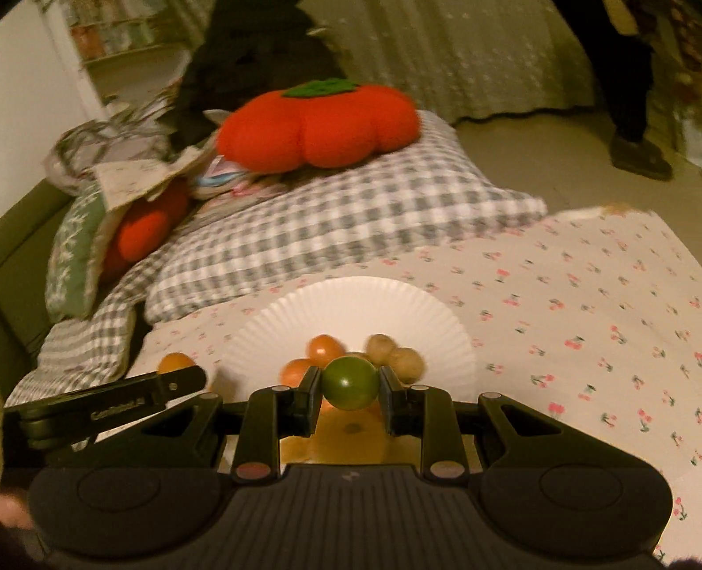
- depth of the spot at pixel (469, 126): 1793 millimeters
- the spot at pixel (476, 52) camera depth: 1413 millimeters
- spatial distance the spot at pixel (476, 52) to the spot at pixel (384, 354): 1926 millimeters
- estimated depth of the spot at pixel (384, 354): 256 millimeters
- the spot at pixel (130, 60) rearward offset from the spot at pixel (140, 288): 679 millimeters
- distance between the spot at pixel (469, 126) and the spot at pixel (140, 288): 1971 millimeters
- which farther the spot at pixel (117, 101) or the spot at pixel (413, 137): The spot at pixel (117, 101)
